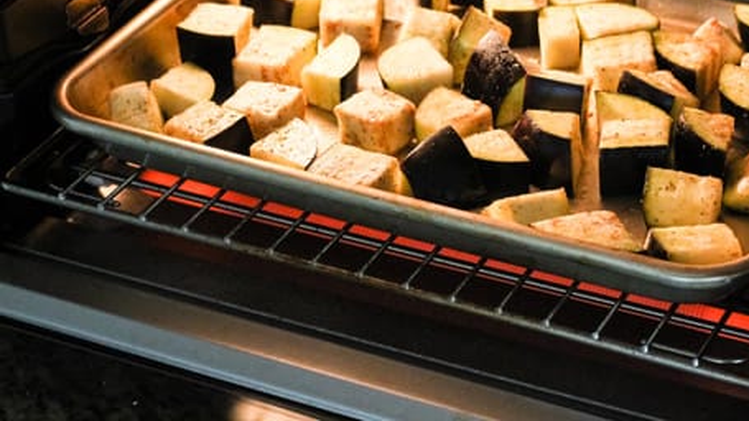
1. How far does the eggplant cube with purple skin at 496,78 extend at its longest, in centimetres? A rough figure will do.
5 centimetres
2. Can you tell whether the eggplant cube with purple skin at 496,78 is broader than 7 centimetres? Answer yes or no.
no
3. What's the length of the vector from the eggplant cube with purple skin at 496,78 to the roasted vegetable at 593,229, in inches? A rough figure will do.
6 inches
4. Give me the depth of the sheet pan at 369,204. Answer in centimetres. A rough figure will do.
108 centimetres
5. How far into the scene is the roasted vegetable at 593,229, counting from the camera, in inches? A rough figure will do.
43 inches
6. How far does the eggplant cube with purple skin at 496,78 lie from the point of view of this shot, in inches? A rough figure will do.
48 inches
